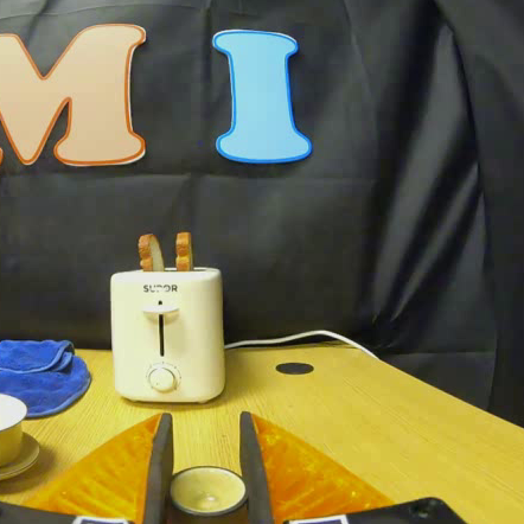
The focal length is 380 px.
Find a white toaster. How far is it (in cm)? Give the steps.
Position in the image: (165, 301)
Edges: (111, 337), (223, 334)
Size in pixels = √((223 - 111)² + (337 - 334)²) = 112 px
True size ≈ 12.9 cm
Depth = focal length · true size / size in pixels = 380 · 12.9 / 112 = 43.8 cm
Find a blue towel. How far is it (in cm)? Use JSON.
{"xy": [27, 370], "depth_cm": 45.1}
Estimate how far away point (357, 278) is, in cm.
65.3
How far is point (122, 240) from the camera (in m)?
0.639
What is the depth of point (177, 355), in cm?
40.3
